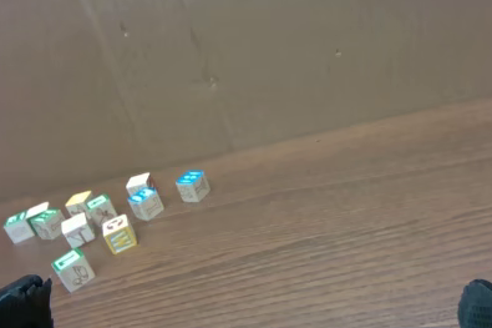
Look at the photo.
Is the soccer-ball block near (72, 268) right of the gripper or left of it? Left
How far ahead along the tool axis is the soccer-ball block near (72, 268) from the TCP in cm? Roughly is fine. Roughly 27 cm
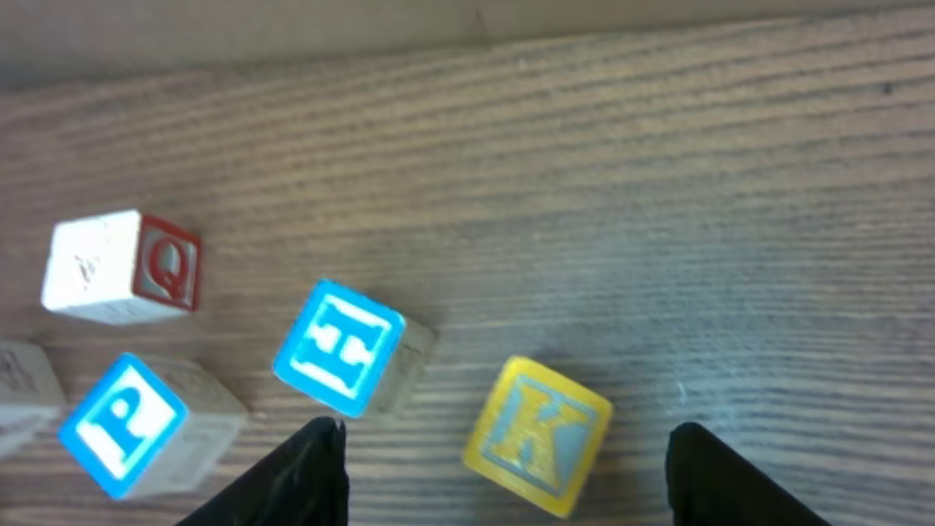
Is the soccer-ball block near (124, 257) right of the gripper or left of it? Left
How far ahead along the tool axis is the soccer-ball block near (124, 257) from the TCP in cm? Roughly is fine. Roughly 8 cm
